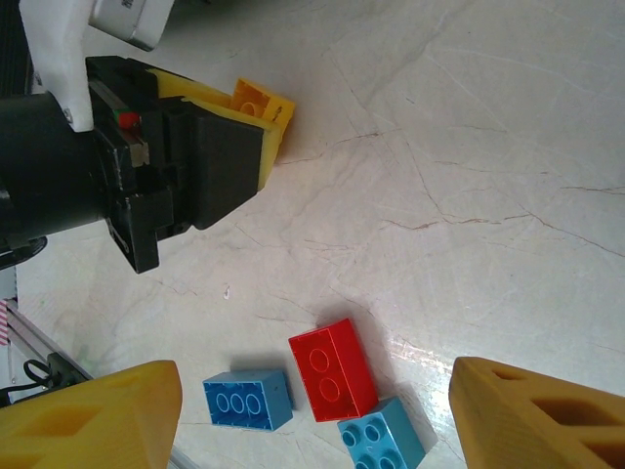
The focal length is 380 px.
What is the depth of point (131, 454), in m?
0.069
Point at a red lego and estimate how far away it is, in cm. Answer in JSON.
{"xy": [328, 354], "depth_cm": 20.4}
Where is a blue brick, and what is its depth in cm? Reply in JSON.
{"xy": [381, 440], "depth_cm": 19.0}
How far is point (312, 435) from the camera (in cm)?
24.4
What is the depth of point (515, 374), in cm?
7.9
